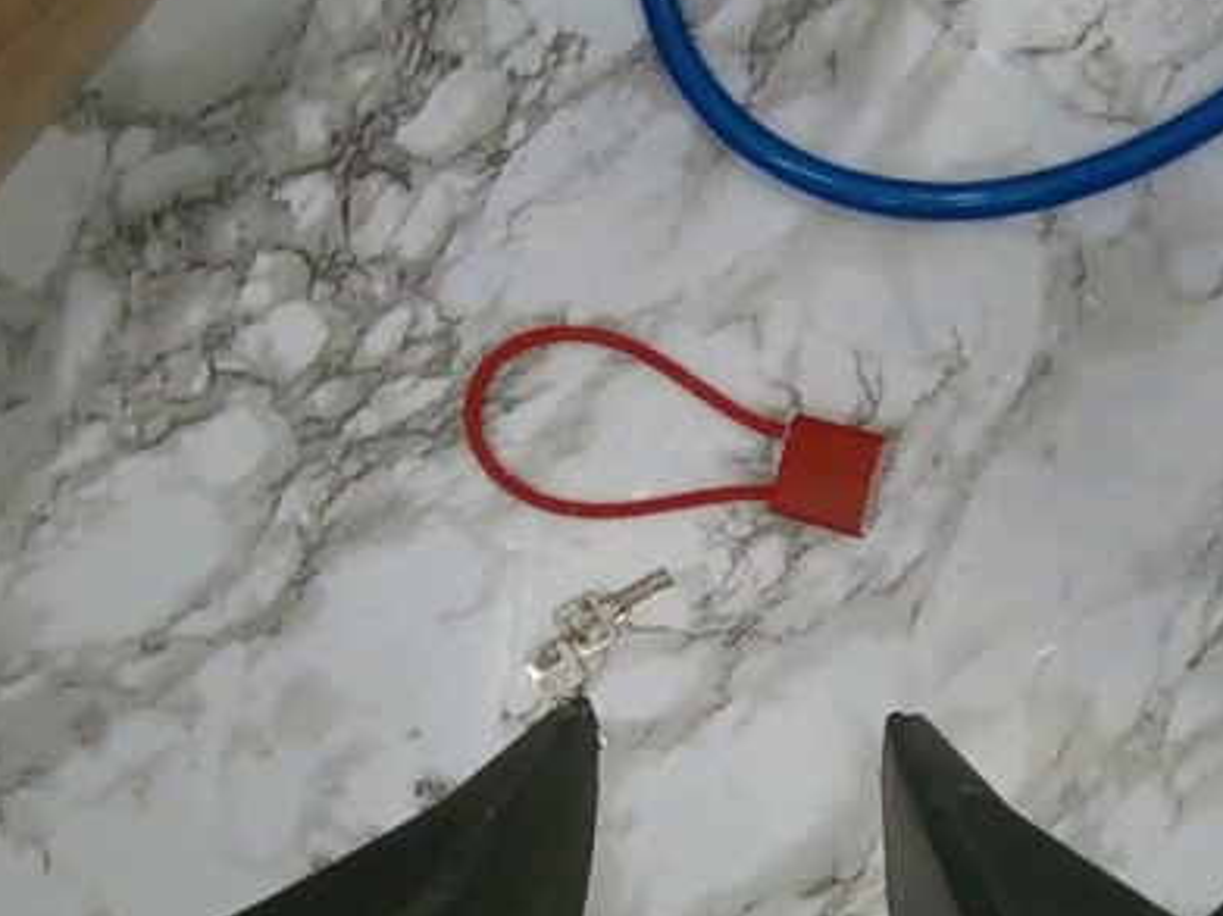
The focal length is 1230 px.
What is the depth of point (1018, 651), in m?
0.409
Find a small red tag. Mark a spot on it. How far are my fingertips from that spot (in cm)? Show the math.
Where the fingertips would meet: at (737, 745), depth ≈ 14.9 cm
Small red tag: at (827, 473), depth ≈ 38.7 cm
Forward = object depth - fingertip depth = 38.7 - 14.9 = 23.8 cm
Right of the fingertips ≈ 1.8 cm
Down from the fingertips ≈ -5.6 cm
Distance = √(forward² + right² + down²) = √(23.8² + 1.8² + (-5.6)²) = 24.5 cm
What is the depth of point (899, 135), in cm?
39.2
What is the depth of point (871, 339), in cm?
40.0
